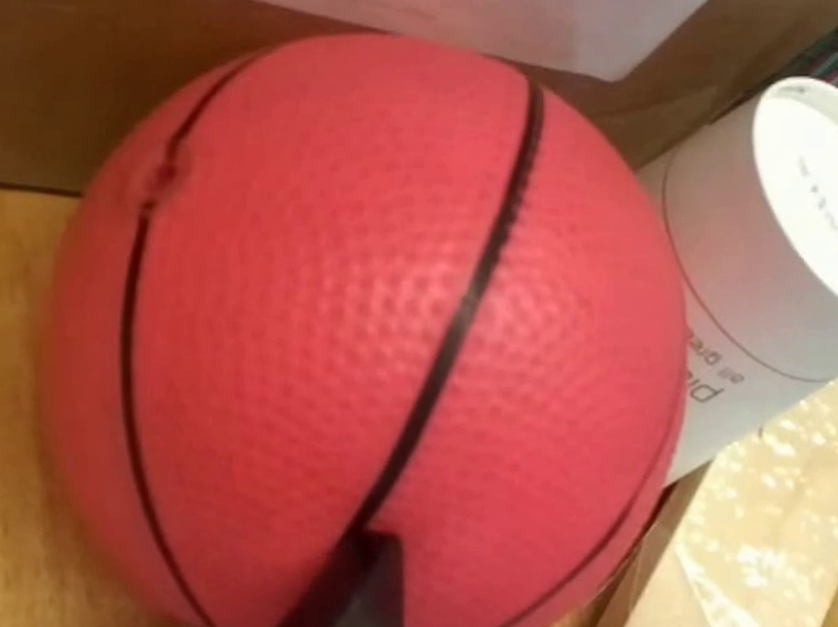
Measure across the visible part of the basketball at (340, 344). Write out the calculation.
Actual size ≈ 10.7 cm
Opposite edges: (54, 282), (682, 419)
Size in pixels = √((682 - 54)² + (419 - 282)²) = 643 px
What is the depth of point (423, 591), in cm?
15.5
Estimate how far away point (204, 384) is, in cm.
14.2
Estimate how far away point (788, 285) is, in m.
0.200
